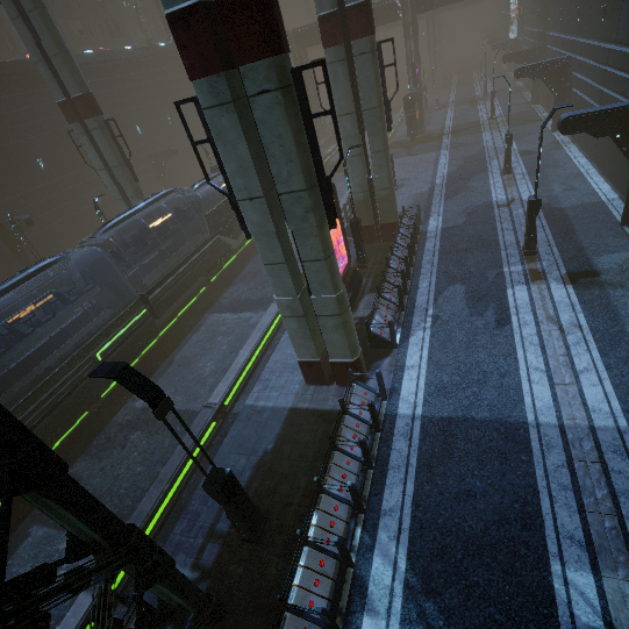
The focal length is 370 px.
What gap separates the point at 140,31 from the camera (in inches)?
2423

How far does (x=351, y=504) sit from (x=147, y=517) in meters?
6.24

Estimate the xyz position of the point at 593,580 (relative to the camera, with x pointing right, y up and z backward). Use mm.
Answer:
(5320, -5071, -6585)

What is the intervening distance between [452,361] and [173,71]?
49.8 meters

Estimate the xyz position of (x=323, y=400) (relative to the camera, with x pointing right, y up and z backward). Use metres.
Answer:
(0.34, -2.87, -12.21)

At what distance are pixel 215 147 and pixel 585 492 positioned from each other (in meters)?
11.6

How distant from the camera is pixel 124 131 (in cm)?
3947

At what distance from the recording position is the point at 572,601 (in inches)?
252

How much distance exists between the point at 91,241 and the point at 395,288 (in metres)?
31.3

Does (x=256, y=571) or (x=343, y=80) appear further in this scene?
(x=343, y=80)

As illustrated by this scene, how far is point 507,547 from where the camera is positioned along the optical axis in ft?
24.3

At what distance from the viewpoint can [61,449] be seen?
15.2 meters

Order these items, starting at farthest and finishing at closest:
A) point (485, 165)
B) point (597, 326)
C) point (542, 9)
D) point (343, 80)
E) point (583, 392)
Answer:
point (542, 9) > point (485, 165) > point (343, 80) > point (597, 326) > point (583, 392)

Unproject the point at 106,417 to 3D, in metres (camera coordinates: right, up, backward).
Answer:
(-8.87, -4.47, -16.23)

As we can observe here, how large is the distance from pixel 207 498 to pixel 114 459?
5.81m

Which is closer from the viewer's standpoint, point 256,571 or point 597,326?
point 256,571

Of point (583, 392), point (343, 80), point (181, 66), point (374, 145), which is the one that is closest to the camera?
point (583, 392)

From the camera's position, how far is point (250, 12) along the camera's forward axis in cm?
707

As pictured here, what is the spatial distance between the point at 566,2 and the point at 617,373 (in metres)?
33.0

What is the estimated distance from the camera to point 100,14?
4894 cm

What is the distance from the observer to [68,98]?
21.2 m

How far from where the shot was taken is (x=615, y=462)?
817 centimetres

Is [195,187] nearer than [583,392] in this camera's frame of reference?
No
